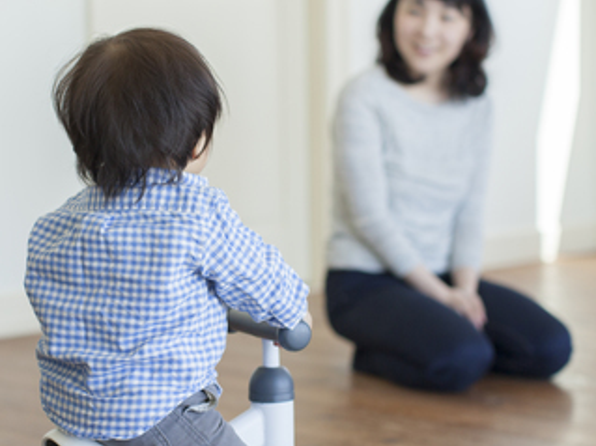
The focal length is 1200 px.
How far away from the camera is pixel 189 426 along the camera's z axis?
1228 mm

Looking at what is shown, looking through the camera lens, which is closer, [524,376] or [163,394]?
[163,394]

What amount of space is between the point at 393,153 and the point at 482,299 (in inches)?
15.0

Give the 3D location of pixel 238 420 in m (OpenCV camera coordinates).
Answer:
(-0.07, 0.22, 1.32)

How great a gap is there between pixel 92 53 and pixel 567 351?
5.21ft

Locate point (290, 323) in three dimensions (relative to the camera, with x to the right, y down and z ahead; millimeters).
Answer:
(-8, 107, 1267)

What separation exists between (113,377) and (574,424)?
4.04 ft

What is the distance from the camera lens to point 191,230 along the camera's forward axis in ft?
3.90

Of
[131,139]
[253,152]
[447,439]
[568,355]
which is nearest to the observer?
[131,139]

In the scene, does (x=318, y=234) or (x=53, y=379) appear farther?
(x=318, y=234)

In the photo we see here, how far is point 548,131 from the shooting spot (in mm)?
4552

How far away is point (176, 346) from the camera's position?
1.22m

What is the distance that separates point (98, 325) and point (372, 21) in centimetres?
290

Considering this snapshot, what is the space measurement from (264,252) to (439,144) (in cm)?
146

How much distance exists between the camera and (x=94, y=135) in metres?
1.20

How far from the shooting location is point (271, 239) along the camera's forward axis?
150 inches

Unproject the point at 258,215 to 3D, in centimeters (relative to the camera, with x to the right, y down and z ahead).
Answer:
(-12, -2, 376)

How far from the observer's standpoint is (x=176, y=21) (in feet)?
11.5

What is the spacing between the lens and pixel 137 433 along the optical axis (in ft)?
3.94

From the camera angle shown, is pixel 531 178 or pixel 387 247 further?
pixel 531 178

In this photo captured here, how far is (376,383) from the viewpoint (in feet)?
8.30

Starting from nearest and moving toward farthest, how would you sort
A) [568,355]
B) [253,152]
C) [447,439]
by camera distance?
[447,439]
[568,355]
[253,152]

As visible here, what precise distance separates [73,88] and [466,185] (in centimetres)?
162
